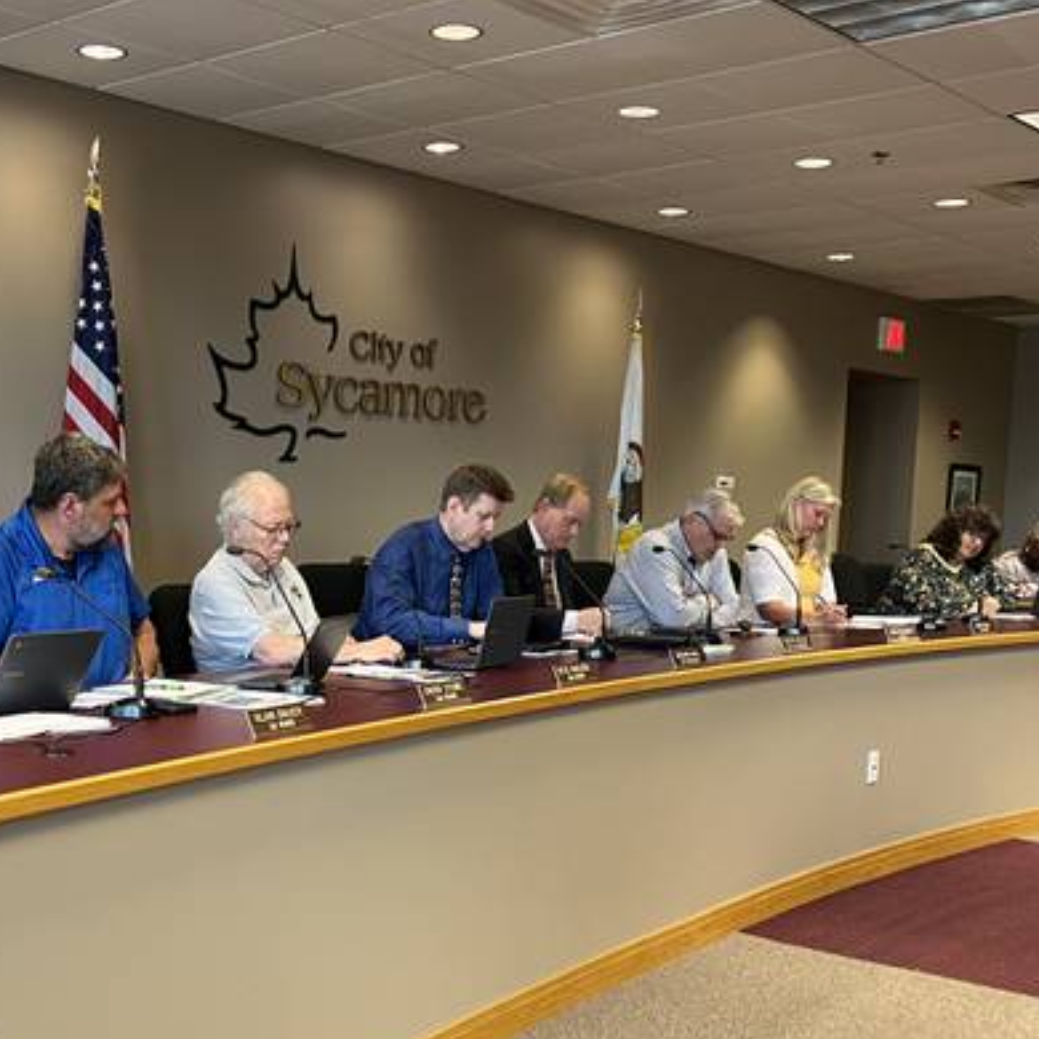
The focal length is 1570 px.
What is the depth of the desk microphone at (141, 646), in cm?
303.1
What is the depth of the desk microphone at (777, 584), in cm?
612.1
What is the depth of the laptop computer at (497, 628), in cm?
401.6
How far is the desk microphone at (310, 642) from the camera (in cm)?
348.0
